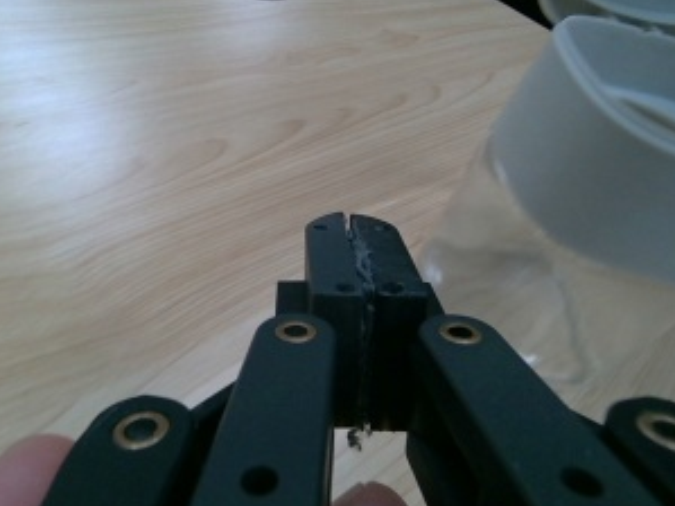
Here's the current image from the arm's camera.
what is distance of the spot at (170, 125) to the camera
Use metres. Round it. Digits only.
0.24
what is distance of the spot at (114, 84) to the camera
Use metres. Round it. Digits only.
0.24
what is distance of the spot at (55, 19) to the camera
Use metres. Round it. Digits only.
0.27
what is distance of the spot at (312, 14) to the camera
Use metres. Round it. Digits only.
0.37
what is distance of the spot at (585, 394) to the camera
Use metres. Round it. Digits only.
0.19
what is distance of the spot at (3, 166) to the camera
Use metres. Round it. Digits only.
0.19
